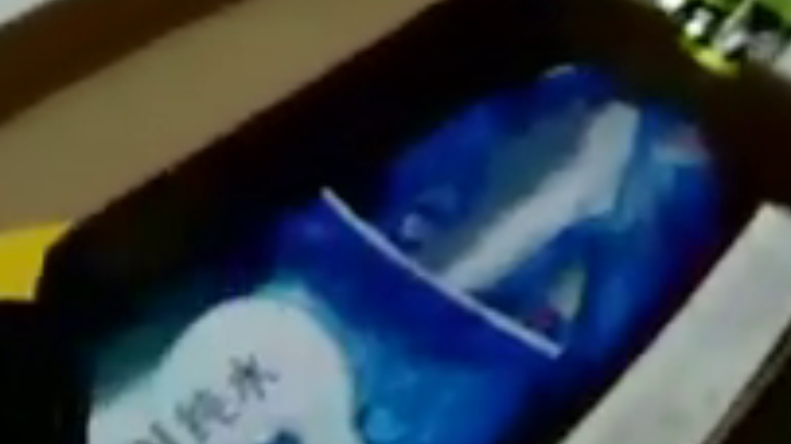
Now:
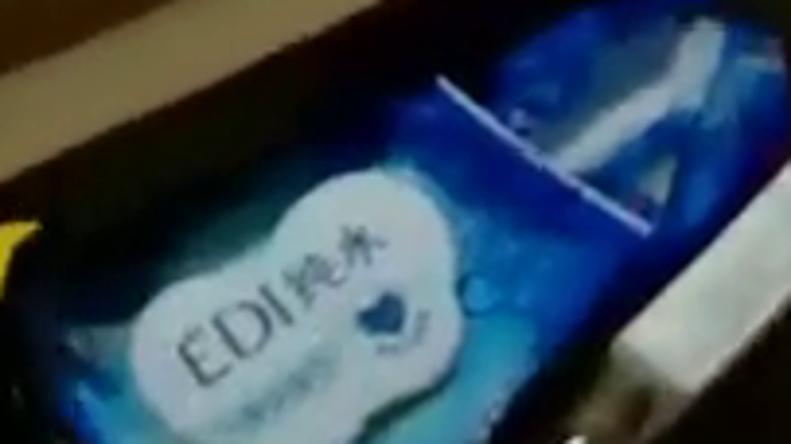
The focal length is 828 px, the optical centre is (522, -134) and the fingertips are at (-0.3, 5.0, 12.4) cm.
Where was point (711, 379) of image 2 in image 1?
out of view
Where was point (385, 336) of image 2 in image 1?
out of view
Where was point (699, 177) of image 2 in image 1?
[611, 286]
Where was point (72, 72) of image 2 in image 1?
out of view
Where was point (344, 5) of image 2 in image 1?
[230, 116]
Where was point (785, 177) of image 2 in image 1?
[707, 287]
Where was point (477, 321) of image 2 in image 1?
out of view
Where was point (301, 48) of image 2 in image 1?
[187, 164]
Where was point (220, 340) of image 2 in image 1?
out of view
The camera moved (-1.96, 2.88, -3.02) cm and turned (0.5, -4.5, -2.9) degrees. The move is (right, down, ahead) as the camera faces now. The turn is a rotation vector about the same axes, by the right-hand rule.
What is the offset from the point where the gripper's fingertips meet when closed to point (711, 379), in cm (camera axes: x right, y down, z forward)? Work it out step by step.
Same point in image 1: out of view, so can't triangulate
Depth ≈ 17.1 cm
Right of the camera ≈ 4.6 cm
Down from the camera ≈ 12.6 cm
Offset = (right, down, depth) - fingertips = (4.6, 12.6, 17.1) - (-0.3, 5.0, 12.4) = (4.9, 7.6, 4.7) cm
Between the fingers? no
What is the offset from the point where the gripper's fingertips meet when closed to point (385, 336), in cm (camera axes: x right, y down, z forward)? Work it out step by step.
Same point in image 1: out of view, so can't triangulate
Depth ≈ 20.6 cm
Right of the camera ≈ -3.9 cm
Down from the camera ≈ 13.4 cm
Offset = (right, down, depth) - fingertips = (-3.9, 13.4, 20.6) - (-0.3, 5.0, 12.4) = (-3.6, 8.4, 8.2) cm
Between the fingers? no
